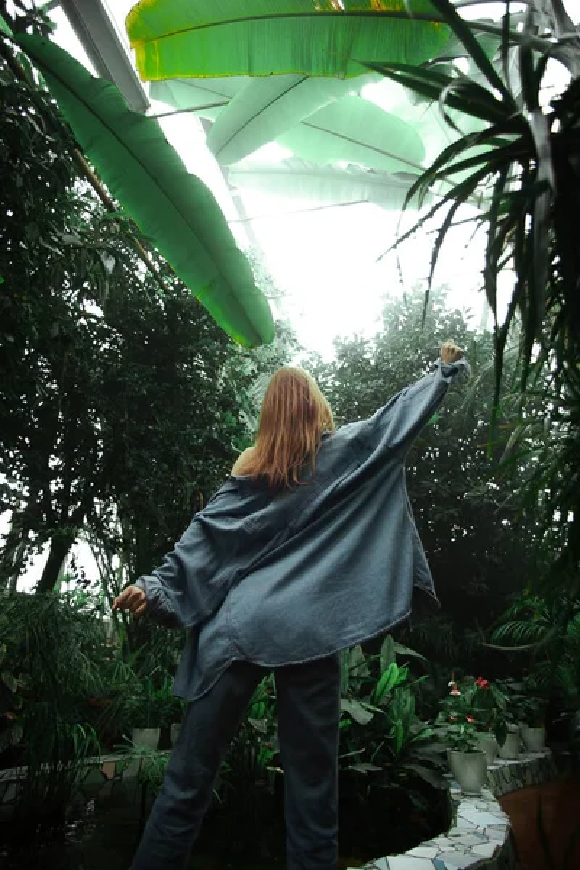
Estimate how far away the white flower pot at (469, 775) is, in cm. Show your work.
Opposite edges: (467, 751), (467, 795)
Actual span ~ 17.3 cm
Apparent span = 795 - 751 = 44 px
Focal length ~ 620 px
Distance from the camera = focal length * actual span / apparent span = 620 * 17.3 / 44 = 243.8 cm
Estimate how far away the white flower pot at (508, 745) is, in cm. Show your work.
Opposite edges: (510, 732), (510, 760)
Actual span ~ 15.0 cm
Apparent span = 760 - 732 = 28 px
Distance from the camera = focal length * actual span / apparent span = 620 * 15.0 / 28 = 332.1 cm
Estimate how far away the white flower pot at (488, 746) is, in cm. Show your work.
Opposite edges: (481, 732), (494, 762)
Actual span ~ 16.0 cm
Apparent span = sqrt((494 - 481)**2 + (762 - 732)**2) = 33 px
Distance from the camera = focal length * actual span / apparent span = 620 * 16.0 / 33 = 300.6 cm
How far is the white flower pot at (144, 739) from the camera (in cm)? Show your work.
Opposite edges: (131, 739), (160, 739)
Actual span ~ 13.1 cm
Apparent span = 160 - 131 = 29 px
Distance from the camera = focal length * actual span / apparent span = 620 * 13.1 / 29 = 280.1 cm
